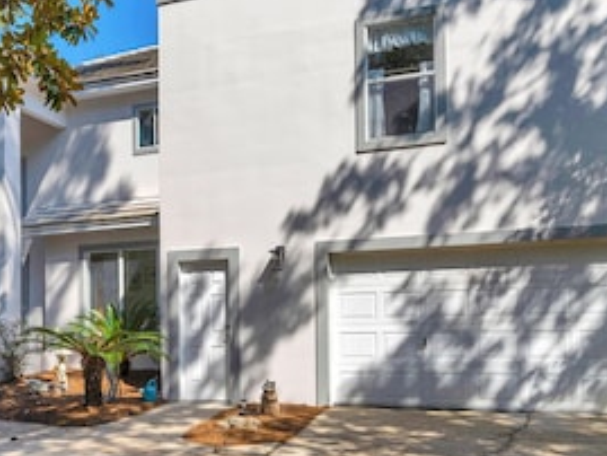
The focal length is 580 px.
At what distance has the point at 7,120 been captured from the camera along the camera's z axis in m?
10.2

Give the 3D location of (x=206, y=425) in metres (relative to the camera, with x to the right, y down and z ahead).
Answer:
(-1.17, 2.34, 6.83)

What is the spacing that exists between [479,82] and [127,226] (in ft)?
20.5

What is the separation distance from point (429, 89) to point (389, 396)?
420 centimetres

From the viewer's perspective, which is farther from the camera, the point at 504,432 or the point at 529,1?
the point at 529,1

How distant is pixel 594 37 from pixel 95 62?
10.1m

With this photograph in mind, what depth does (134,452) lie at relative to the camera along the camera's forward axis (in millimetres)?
5718

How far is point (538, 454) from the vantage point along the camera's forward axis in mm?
5590

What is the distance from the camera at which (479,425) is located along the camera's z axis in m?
6.80

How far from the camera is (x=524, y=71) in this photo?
765 cm

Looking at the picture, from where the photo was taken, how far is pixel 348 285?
26.8 feet

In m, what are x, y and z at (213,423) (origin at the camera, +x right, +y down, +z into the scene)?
(-1.11, 2.35, 6.94)

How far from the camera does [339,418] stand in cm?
722

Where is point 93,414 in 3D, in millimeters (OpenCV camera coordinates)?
(-2771, 2444, 7503)

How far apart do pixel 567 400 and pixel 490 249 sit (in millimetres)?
2080

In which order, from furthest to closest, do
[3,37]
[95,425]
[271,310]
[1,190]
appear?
[1,190] > [271,310] > [95,425] > [3,37]

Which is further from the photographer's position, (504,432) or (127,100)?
(127,100)

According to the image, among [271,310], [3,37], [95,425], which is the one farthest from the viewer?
[271,310]

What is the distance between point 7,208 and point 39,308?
219cm

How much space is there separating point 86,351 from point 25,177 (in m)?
5.75

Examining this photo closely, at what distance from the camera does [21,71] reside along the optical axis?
588 cm

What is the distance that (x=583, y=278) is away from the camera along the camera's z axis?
7.45 m
